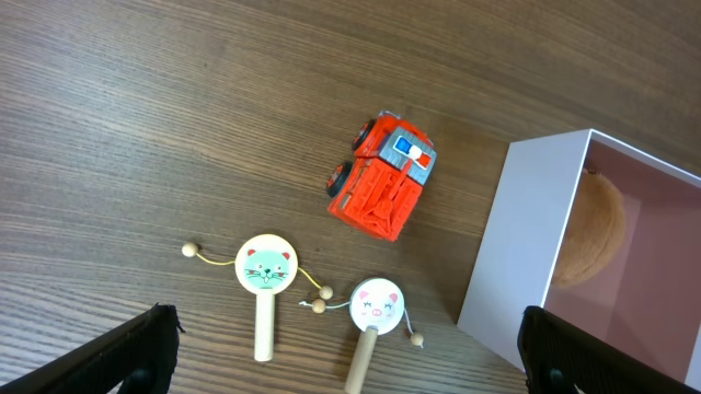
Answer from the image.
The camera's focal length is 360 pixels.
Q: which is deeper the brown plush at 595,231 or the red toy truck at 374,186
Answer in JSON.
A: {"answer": "brown plush"}
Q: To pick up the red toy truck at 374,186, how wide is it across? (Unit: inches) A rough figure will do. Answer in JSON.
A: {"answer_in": 2}
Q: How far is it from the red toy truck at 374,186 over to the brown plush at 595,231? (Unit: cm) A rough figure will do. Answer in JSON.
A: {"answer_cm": 19}
